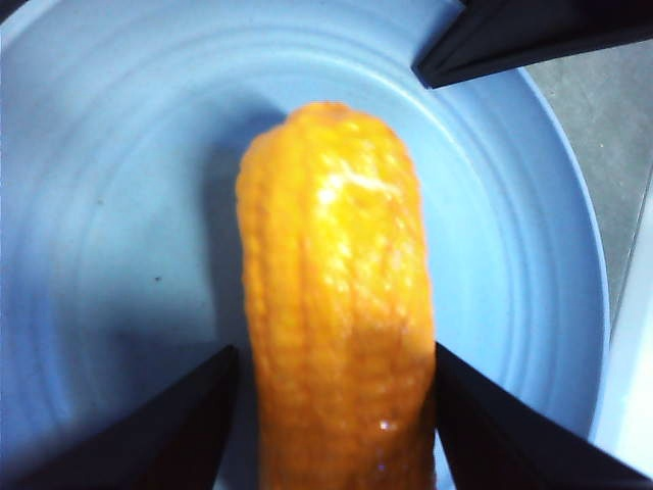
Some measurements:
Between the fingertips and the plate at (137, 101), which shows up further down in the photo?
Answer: The fingertips.
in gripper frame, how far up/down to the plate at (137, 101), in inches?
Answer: Up by 2.5 in.
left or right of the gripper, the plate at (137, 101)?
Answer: Left.
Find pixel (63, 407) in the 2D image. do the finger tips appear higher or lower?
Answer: Higher.
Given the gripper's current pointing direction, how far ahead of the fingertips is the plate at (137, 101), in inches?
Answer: 1.0 in.
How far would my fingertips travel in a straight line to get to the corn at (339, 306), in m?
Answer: 0.030 m.
